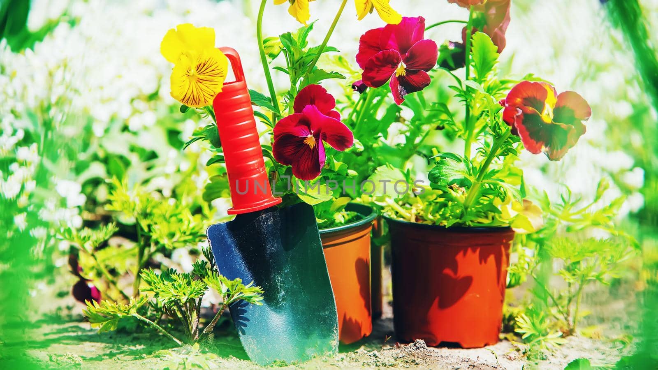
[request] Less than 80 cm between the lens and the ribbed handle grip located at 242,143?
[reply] yes
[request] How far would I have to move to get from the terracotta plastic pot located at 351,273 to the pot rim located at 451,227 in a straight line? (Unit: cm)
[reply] 8.5 cm
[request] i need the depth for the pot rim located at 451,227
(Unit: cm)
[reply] 50.2 cm
